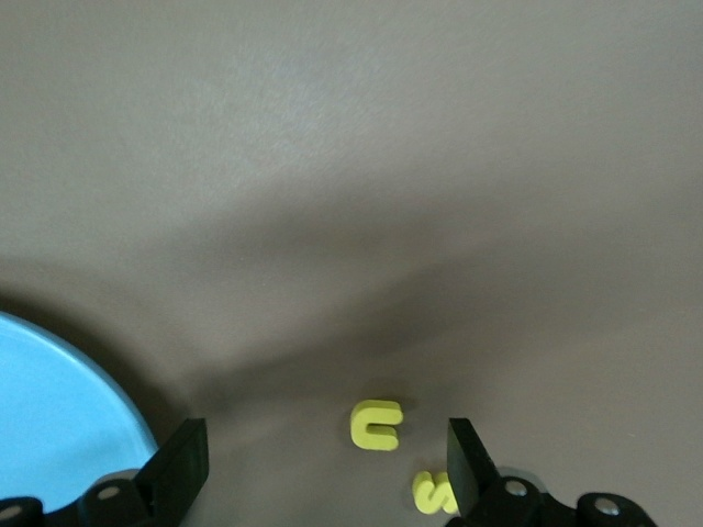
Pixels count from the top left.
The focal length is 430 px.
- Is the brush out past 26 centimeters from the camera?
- I can't tell, because I don't see any brush.
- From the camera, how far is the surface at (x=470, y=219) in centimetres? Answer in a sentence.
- Looking through the camera, the surface at (x=470, y=219) is about 19.6 centimeters away.
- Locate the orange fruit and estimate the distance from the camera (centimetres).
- There isn't an orange fruit in this view.
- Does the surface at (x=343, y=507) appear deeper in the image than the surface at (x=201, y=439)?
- yep
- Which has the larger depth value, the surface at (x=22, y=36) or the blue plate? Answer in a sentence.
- When the surface at (x=22, y=36) and the blue plate are compared by camera distance, the farther is the blue plate.
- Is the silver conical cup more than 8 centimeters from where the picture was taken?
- I'd need a view that shows the silver conical cup, and this one doesn't.
